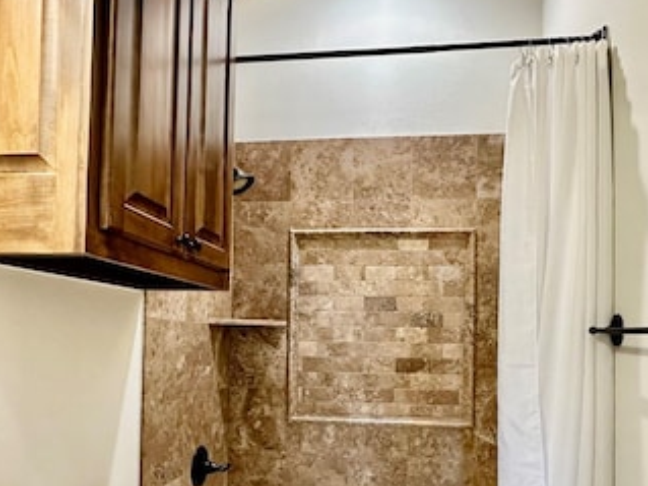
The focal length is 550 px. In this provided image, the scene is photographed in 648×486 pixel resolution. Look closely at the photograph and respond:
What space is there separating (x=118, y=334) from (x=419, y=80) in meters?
1.83

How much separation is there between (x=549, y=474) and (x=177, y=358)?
4.55ft

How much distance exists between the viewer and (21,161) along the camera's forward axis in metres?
1.06

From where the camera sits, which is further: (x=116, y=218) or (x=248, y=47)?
(x=248, y=47)

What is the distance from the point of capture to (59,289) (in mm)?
1404

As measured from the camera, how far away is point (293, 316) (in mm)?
2662

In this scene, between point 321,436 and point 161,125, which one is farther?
point 321,436

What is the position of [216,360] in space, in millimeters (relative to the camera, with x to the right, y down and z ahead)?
(-497, 561, 2507)

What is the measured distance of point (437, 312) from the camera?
99.9 inches

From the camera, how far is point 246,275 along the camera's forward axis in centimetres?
275

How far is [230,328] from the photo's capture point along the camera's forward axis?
8.84 ft

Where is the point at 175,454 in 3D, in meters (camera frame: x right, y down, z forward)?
(-0.57, 0.82, 2.02)

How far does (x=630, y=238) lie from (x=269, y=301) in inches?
65.4

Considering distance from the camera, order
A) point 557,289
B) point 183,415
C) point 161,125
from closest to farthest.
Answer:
point 161,125, point 557,289, point 183,415

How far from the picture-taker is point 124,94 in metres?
1.15

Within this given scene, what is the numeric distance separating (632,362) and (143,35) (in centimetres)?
144

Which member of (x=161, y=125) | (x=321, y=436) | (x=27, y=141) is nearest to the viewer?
(x=27, y=141)

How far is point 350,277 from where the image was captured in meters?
2.64

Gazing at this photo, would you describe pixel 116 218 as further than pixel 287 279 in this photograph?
No

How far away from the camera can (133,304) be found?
70.3 inches

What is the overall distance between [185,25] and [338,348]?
160 centimetres

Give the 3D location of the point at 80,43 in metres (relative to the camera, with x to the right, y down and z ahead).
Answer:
(-0.43, -0.34, 1.07)

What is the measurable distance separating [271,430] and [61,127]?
191 centimetres
